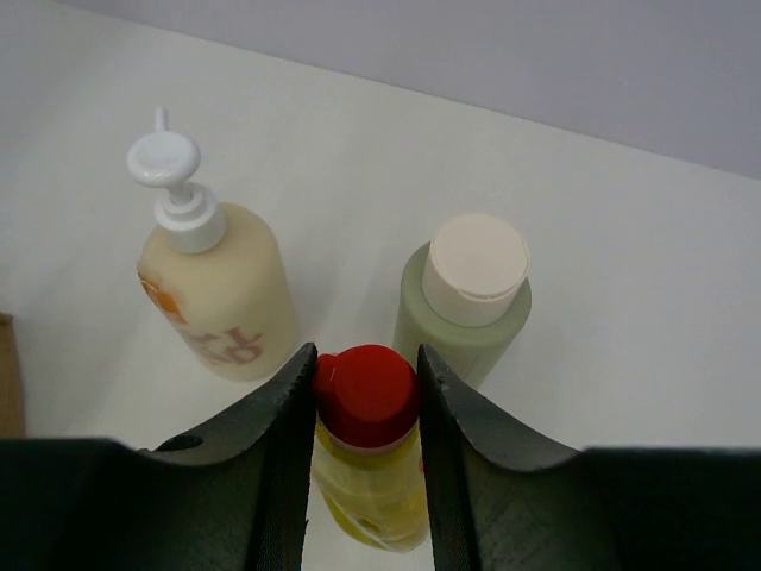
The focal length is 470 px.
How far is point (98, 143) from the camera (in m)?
0.44
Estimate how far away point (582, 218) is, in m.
0.43
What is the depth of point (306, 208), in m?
0.42
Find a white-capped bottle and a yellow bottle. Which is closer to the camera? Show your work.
White-capped bottle: pixel (209, 267), depth: about 23.7 cm
Yellow bottle: pixel (365, 460), depth: about 13.7 cm
Depths: 13.7 < 23.7
Closer: yellow bottle
